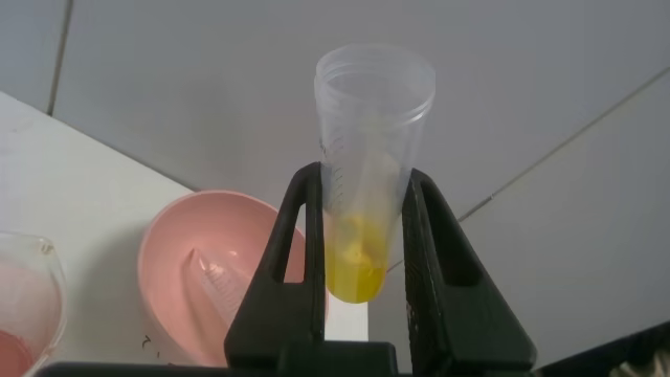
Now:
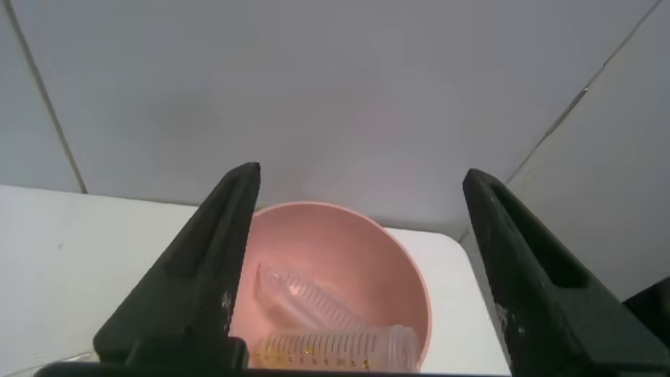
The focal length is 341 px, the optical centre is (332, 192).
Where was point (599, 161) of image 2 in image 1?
[487, 256]
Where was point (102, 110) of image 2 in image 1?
[110, 53]
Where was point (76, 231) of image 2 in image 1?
[26, 146]
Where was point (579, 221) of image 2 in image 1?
hidden
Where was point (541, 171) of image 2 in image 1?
hidden
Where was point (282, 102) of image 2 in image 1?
[267, 112]
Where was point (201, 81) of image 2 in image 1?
[210, 68]
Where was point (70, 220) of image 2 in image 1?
[24, 133]
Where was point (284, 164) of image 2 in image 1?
[246, 163]
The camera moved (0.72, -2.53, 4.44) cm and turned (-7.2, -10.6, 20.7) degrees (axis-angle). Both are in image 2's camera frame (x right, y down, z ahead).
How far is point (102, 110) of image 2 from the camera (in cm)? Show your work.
Same point in image 1: (110, 53)
Lens distortion: small
Corrected for the turn = (110, 53) rotated by (7.2, 10.6, -20.7) degrees = (145, 93)
Parallax in x = 145 − 102 = 43 px
Pixels from centre = 145 − 332 = -187 px
Depth = (focal length × move right − pixels from centre × move ahead) ÷ parallax = (341 × 0.72 − (-187) × 4.44) ÷ 43 = (245.52 − (-830.28)) ÷ 43 = 1075.8 ÷ 43 = 25.0 cm
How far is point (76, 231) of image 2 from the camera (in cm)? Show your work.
Same point in image 1: (26, 146)
Lens distortion: small
Corrected for the turn = (26, 146) rotated by (7.2, 10.6, -20.7) degrees = (119, 199)
Parallax in x = 119 − 76 = 43 px
Pixels from centre = 119 − 332 = -213 px
Depth = (focal length × move right − pixels from centre × move ahead) ÷ parallax = (341 × 0.72 − (-213) × 4.44) ÷ 43 = (245.52 − (-945.72)) ÷ 43 = 1191.24 ÷ 43 = 27.7 cm
